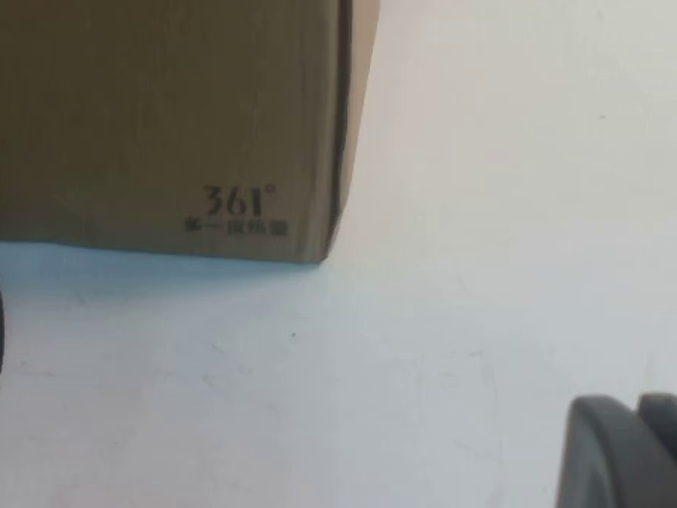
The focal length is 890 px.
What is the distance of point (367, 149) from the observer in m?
0.391

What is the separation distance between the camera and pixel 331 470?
25.9 centimetres

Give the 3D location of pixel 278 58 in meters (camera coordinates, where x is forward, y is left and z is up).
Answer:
(0.273, 0.018, 0.059)

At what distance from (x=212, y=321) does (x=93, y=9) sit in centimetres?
10.4

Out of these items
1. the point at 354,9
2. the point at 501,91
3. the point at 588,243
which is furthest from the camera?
the point at 501,91

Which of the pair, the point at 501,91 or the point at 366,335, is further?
the point at 501,91

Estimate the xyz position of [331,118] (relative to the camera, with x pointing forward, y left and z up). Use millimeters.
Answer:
(290, 2, 44)

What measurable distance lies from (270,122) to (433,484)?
12.3 centimetres

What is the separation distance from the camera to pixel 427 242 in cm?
34.2

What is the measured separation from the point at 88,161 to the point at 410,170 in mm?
138

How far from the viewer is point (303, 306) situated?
305mm

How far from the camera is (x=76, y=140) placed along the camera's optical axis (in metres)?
0.298

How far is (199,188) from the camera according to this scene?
1.008 feet

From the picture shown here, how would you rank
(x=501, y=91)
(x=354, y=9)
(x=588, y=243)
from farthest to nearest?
(x=501, y=91) → (x=588, y=243) → (x=354, y=9)

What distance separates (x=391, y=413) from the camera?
10.89 inches

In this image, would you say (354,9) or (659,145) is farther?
(659,145)

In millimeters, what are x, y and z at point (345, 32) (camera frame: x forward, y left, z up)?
(273, -2, 67)

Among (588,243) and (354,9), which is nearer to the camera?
(354,9)

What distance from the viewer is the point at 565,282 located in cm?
32.6

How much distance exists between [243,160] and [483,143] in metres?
0.138

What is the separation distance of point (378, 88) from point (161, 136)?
162mm

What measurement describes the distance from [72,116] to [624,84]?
0.889 ft

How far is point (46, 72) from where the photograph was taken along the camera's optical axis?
281 millimetres
